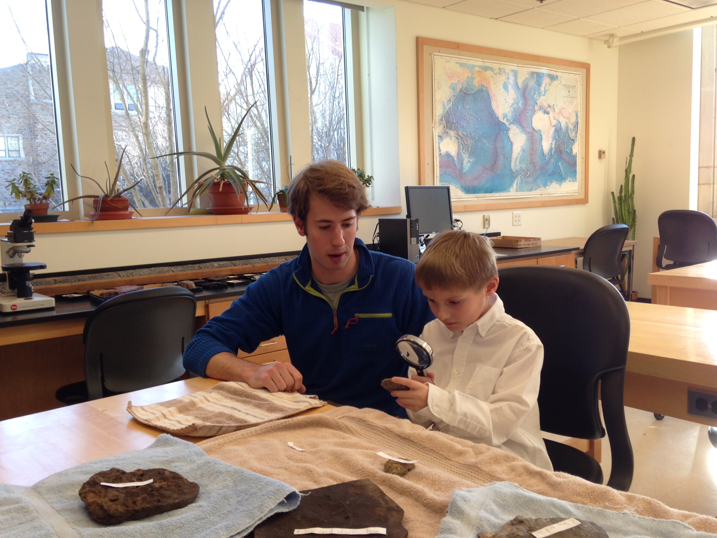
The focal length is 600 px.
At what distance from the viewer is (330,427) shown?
1.09m

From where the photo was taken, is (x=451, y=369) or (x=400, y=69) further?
(x=400, y=69)

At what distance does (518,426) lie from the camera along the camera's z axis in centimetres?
125

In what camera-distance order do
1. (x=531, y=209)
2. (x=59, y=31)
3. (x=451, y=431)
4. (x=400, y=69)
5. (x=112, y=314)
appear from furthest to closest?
(x=531, y=209), (x=400, y=69), (x=59, y=31), (x=112, y=314), (x=451, y=431)

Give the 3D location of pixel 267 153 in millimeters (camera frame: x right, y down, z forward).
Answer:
(-598, -763, 3934)

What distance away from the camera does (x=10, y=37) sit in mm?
3037

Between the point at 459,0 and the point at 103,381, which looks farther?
the point at 459,0

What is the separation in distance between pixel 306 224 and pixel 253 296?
11.0 inches

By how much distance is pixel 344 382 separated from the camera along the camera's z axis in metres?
1.57

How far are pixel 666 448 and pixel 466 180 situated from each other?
249 centimetres

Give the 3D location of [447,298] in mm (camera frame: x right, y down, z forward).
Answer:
(196, 64, 1310)

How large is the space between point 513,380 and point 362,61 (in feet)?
11.8

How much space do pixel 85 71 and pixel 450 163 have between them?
8.41ft

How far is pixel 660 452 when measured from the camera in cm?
272

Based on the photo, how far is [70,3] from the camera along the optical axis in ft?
10.0

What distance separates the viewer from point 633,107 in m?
5.80

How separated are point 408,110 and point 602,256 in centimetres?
181

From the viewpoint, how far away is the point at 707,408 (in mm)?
1473

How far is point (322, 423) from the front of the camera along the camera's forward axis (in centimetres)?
109

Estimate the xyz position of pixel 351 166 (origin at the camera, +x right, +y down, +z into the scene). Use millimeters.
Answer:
(-53, -757, 4402)

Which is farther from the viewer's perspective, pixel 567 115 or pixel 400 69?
pixel 567 115

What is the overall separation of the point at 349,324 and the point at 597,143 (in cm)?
495

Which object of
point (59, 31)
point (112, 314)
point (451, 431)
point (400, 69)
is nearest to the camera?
point (451, 431)
